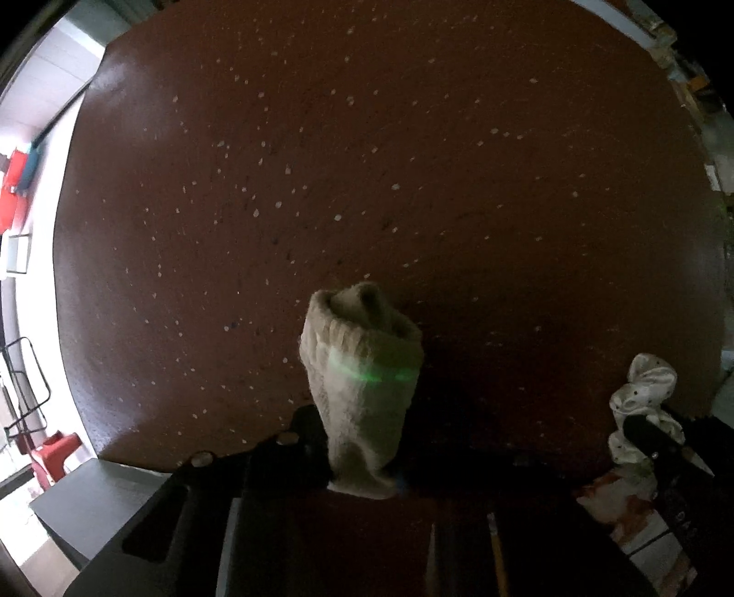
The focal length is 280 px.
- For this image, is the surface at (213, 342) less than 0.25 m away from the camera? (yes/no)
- Yes
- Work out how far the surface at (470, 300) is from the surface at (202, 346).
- Around 119 mm
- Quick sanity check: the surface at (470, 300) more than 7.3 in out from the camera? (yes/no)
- No
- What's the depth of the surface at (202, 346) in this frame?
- Around 114 mm
